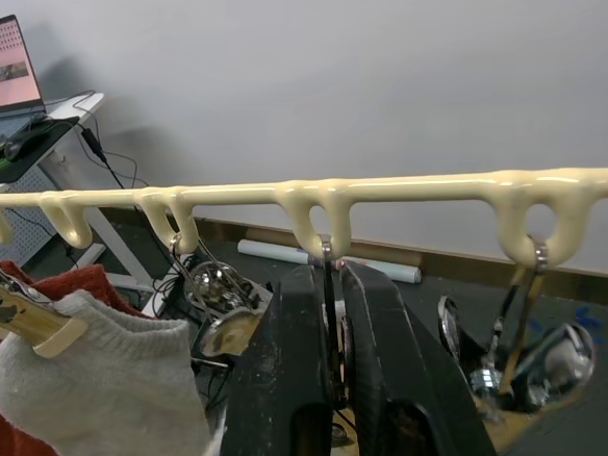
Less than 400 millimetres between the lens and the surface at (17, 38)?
no
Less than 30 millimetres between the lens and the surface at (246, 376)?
no
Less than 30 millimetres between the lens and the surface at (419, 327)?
no
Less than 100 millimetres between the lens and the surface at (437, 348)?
yes
